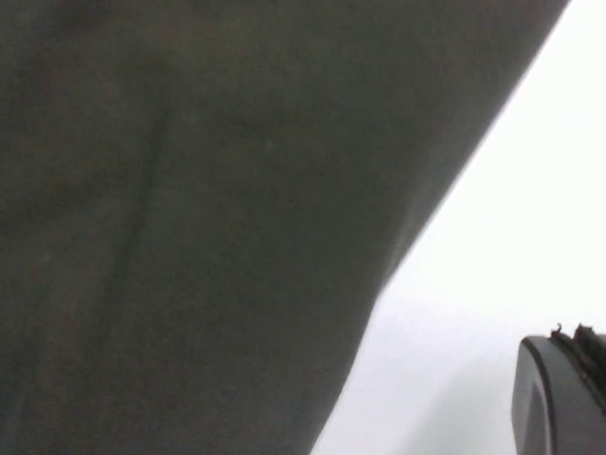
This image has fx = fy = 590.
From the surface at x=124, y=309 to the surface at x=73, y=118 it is 6.2 centimeters.
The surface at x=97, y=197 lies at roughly 19.0 centimeters from the camera.
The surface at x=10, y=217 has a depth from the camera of 19.3 centimeters.
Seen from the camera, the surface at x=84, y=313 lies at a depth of 19.0 centimeters.
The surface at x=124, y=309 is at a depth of 18.9 centimeters.
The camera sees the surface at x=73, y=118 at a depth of 19.2 centimeters.
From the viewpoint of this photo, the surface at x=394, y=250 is 18.3 centimeters away.
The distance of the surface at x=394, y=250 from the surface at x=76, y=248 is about 10.0 centimeters.
